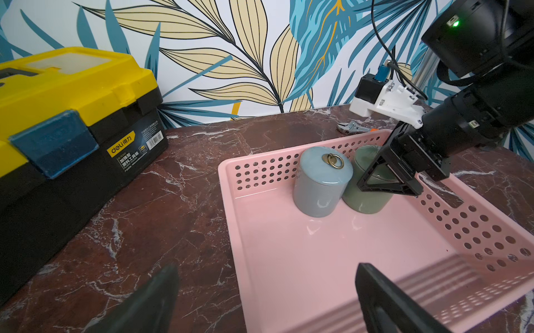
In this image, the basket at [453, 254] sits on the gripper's right.
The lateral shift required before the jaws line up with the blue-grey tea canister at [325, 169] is 8.4 centimeters right.
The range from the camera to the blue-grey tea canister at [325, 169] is 26.8 centimeters.
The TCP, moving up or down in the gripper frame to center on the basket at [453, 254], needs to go 15.4 centimeters down.
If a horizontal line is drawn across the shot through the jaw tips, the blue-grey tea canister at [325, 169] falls above it.
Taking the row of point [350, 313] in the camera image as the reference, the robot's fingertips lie above it.
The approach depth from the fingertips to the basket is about 13.3 centimeters.
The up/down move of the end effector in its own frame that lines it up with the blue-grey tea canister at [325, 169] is 3.8 centimeters down.
